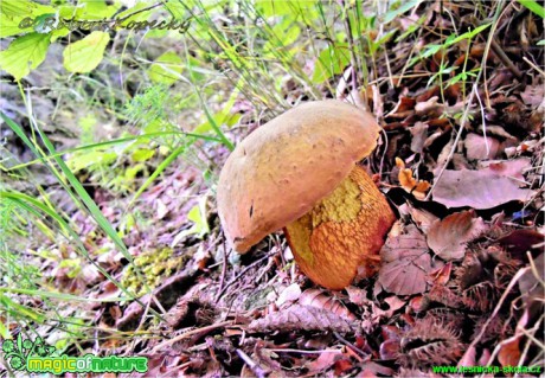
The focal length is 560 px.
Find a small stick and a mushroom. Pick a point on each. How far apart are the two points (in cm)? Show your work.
Small stick: at (190, 334), depth ≈ 33.9 cm
Mushroom: at (309, 190), depth ≈ 28.5 cm
Difference across the image ≈ 11.2 cm
Depth difference = 33.9 - 28.5 = 5.4 cm
Total distance = √(difference across the image² + depth difference²) = √(11.2² + 5.4²) = 12.4 cm
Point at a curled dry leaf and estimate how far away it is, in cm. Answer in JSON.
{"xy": [302, 320], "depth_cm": 31.5}
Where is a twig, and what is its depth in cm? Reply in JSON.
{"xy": [456, 140], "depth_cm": 34.6}
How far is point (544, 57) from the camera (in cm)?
39.9
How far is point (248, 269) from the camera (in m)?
0.41
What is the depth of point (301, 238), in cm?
33.4
